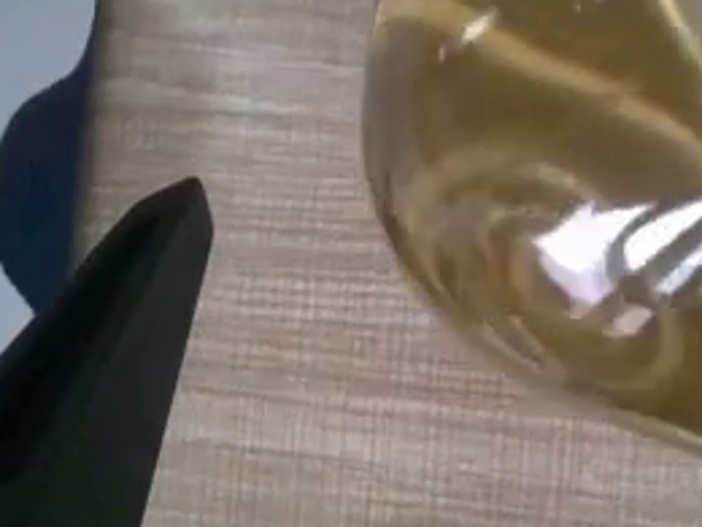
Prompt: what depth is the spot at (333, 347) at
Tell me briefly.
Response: About 18.2 centimetres.

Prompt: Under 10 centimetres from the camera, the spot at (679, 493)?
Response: No

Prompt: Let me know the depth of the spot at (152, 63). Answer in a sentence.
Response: I'd say 19.2 centimetres.

